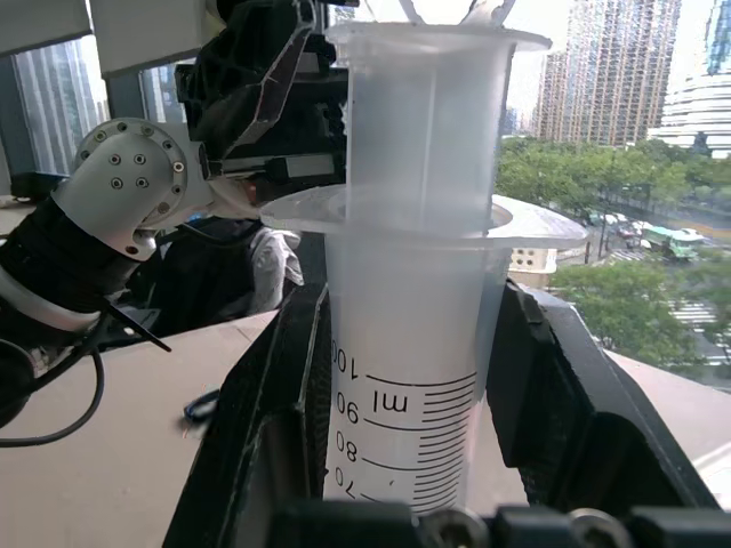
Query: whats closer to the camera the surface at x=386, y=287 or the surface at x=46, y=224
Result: The surface at x=386, y=287
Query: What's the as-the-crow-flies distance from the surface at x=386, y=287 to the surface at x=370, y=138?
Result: 2.5 centimetres
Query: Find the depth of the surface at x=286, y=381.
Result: 6.3 centimetres
